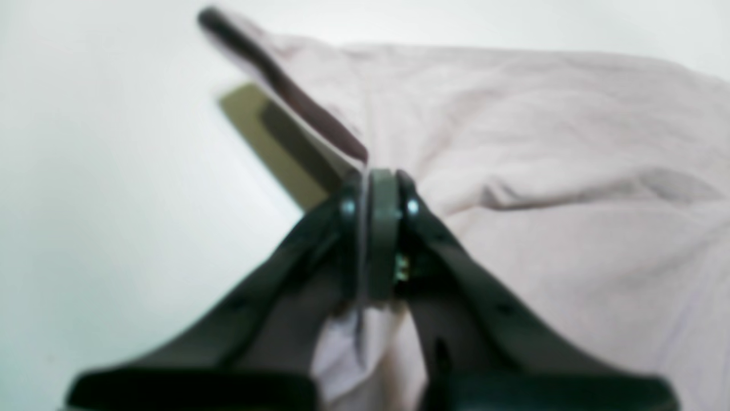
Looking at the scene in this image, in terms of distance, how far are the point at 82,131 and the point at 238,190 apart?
0.230 feet

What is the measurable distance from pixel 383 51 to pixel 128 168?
5.45 inches

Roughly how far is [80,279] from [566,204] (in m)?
0.236

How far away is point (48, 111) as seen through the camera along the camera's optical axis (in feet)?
0.435

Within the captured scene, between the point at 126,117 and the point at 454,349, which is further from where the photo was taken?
the point at 126,117

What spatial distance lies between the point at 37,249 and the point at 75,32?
0.328 ft

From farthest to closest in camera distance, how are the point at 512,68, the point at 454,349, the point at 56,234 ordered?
the point at 512,68
the point at 56,234
the point at 454,349

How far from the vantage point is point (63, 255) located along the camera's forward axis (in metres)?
0.124

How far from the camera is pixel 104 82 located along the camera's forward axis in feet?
0.459

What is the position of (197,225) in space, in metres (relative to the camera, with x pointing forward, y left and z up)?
(0.138, 0.078, -0.008)

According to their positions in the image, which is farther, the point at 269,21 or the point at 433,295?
the point at 269,21

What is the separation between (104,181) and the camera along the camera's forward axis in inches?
5.21

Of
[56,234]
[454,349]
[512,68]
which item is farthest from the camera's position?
[512,68]

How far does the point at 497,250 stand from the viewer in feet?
0.527

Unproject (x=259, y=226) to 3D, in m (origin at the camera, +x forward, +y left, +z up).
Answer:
(0.144, 0.052, -0.008)

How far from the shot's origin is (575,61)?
8.08 inches

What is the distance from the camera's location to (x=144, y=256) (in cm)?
13.1

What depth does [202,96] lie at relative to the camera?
0.488 ft

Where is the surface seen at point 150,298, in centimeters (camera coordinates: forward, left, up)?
(12.8, 9.2, -3.7)

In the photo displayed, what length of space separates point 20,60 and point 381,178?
17.1 cm

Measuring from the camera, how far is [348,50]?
168mm

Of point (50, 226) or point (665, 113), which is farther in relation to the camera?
point (665, 113)

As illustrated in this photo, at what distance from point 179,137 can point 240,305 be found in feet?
0.378
